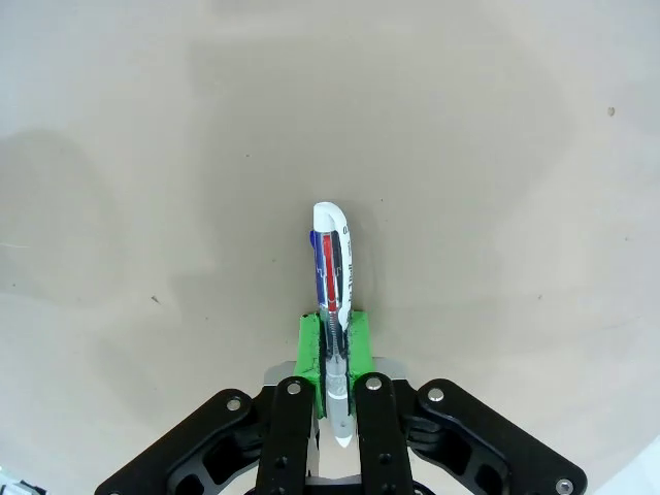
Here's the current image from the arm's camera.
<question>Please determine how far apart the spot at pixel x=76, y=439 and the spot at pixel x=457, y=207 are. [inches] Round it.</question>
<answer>Approx. 12 inches</answer>
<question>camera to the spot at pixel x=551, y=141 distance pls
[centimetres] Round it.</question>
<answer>Approx. 11 centimetres</answer>
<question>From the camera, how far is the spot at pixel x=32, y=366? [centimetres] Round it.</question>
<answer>Approx. 17 centimetres</answer>
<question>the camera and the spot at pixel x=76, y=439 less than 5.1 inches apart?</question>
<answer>No</answer>
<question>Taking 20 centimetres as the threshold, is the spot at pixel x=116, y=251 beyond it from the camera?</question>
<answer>No</answer>
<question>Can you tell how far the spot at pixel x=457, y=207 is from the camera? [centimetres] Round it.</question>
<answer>Approx. 12 centimetres</answer>
